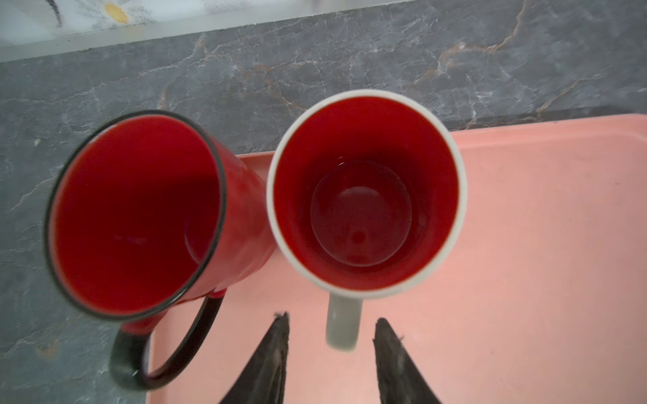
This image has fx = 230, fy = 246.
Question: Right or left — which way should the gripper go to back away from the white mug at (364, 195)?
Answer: left

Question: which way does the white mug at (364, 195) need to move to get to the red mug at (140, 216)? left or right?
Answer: left

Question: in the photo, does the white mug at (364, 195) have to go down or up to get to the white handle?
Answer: down

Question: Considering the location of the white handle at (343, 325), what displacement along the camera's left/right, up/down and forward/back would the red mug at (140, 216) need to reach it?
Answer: right by 0.123m, down by 0.043m, back by 0.037m

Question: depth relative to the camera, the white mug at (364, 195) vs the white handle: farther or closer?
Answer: farther

